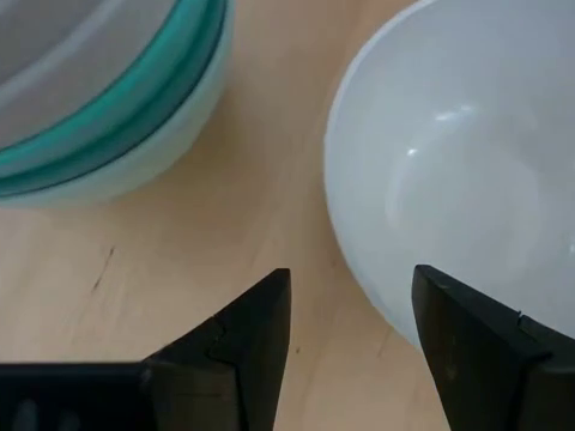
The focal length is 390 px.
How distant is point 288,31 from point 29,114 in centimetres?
16.8

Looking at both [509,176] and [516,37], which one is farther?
[509,176]

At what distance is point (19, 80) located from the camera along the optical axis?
0.08 metres

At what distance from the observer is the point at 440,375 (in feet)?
0.26

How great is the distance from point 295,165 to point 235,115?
42 mm

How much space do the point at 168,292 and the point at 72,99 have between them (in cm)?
11.8

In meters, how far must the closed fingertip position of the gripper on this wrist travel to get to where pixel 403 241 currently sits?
0.09

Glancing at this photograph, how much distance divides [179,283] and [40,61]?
12.8 cm

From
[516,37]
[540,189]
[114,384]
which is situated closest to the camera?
[114,384]

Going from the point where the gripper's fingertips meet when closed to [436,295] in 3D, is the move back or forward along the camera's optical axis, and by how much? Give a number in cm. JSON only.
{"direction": "back", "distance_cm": 2.2}

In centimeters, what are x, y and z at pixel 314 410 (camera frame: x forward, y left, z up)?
(18.4, -1.3, -9.3)

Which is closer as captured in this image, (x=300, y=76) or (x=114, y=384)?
(x=114, y=384)

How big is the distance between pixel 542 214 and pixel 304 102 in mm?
134

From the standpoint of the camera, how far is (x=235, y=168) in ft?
0.67

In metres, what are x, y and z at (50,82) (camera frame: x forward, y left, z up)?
(0.085, 0.050, 0.028)

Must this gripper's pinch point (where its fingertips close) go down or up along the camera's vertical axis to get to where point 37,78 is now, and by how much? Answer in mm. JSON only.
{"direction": "up", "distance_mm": 48}

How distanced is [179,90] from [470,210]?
14.5 centimetres

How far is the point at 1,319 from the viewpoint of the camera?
188 mm

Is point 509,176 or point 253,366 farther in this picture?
point 509,176

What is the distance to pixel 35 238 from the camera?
196 millimetres

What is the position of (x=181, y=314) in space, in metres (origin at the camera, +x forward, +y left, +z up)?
(0.190, 0.051, -0.048)

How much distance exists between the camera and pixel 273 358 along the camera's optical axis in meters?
0.08

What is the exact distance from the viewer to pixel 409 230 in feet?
0.61

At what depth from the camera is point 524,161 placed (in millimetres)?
183

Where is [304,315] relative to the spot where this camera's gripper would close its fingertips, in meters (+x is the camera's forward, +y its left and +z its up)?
(0.084, 0.008, -0.030)

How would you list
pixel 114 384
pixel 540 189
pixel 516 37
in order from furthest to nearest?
1. pixel 540 189
2. pixel 516 37
3. pixel 114 384

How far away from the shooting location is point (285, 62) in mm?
218
